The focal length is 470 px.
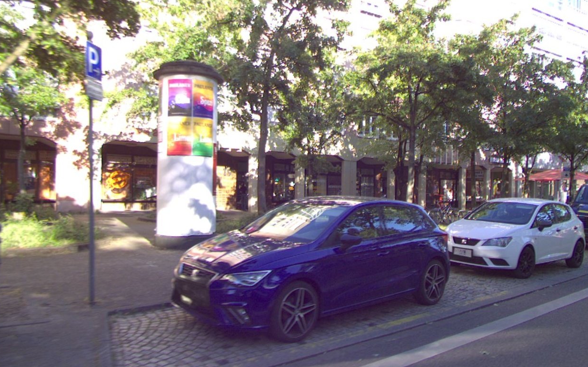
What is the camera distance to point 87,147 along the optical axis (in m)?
21.7

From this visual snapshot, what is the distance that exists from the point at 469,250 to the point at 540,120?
1422cm

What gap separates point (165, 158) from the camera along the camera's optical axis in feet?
35.7

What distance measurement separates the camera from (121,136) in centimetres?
2256

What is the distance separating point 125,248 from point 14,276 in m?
3.30

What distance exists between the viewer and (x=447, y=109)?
18767 millimetres

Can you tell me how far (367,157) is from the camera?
33.4 meters

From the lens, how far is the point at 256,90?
15.2 m

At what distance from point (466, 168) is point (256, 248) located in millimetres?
34637

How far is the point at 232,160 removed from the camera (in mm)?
28433

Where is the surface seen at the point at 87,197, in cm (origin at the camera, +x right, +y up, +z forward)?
(-948, -62, 2166)

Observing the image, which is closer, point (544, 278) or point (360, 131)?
point (544, 278)

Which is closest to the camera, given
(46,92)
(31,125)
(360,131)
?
(46,92)

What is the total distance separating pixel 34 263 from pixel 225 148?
17602mm

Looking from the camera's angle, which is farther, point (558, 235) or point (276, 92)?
point (276, 92)

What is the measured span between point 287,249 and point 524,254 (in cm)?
578

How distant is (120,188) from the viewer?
25.7m

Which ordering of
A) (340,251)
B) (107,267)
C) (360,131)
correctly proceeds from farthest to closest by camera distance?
1. (360,131)
2. (107,267)
3. (340,251)

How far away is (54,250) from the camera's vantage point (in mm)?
9832

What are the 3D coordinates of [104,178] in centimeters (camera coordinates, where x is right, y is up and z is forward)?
(-1004, 22, 2501)

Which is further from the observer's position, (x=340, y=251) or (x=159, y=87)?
(x=159, y=87)

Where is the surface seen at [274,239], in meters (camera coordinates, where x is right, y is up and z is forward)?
(-0.22, -0.60, 5.19)

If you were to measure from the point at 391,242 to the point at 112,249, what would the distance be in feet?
22.8
